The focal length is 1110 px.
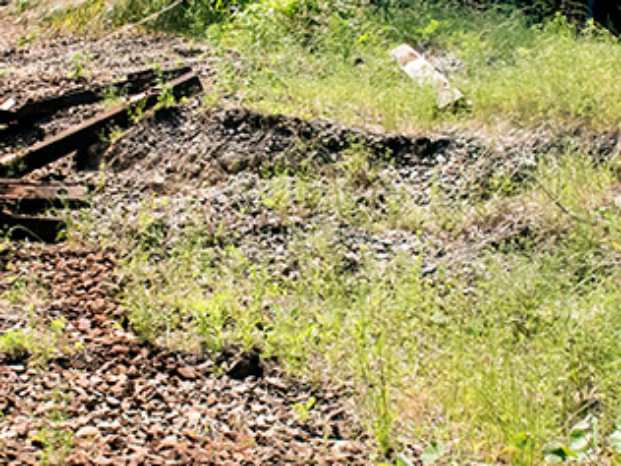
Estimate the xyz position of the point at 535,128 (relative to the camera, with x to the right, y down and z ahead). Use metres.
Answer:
(1.77, -0.82, 9.01)

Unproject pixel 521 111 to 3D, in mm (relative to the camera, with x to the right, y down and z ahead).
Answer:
(1724, -990, 9336)

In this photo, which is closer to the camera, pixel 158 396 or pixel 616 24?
pixel 158 396

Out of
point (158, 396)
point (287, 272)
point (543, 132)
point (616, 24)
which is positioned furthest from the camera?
point (616, 24)

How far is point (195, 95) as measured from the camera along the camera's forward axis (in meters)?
11.1

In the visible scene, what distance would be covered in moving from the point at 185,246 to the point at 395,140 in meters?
2.36

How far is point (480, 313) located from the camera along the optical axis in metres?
6.53

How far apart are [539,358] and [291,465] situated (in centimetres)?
161

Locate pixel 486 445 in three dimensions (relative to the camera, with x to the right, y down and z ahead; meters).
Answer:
(0.77, 0.94, 4.91)

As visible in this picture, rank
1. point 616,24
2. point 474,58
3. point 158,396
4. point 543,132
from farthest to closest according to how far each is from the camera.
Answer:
1. point 616,24
2. point 474,58
3. point 543,132
4. point 158,396

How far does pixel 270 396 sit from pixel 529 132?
431 centimetres

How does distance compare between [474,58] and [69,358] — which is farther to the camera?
[474,58]

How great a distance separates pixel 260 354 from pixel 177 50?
7.96 metres

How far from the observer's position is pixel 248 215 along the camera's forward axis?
846 centimetres

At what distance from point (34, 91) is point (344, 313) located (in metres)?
6.80

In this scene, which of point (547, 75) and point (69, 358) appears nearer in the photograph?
point (69, 358)

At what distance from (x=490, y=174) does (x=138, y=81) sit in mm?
4495

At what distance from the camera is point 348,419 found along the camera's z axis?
16.9 feet

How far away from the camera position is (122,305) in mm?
6612

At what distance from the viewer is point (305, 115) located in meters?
9.91

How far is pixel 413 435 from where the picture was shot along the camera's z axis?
4962 mm

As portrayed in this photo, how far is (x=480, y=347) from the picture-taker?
601 centimetres

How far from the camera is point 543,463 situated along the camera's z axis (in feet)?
15.4
